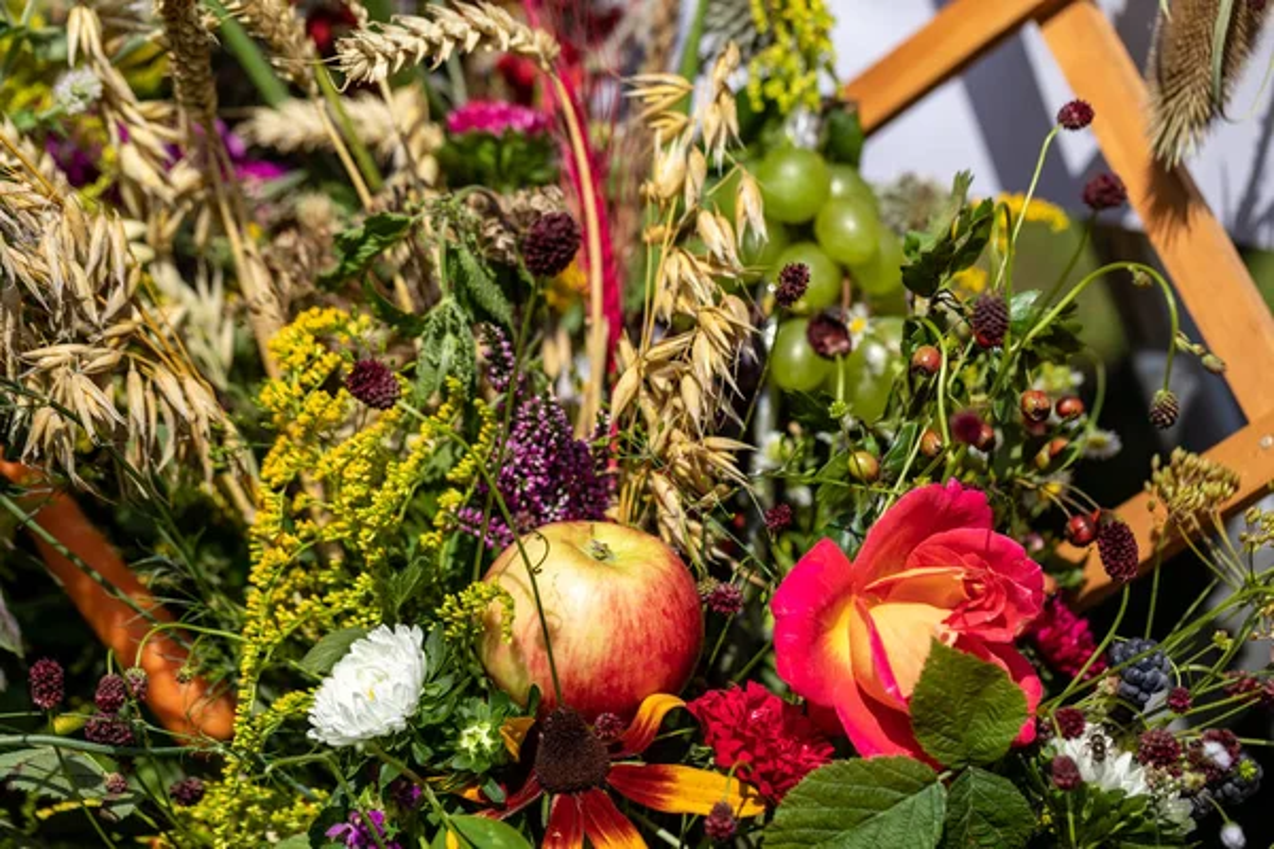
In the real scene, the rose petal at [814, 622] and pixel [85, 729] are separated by 22 cm, point to point.
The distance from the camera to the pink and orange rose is 61 cm.
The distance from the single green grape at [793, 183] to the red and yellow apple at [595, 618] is 21 cm.
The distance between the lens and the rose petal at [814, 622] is 60 cm.
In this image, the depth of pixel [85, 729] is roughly 62 cm.
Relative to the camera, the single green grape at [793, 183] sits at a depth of 75 cm.
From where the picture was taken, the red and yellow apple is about 62 cm away.
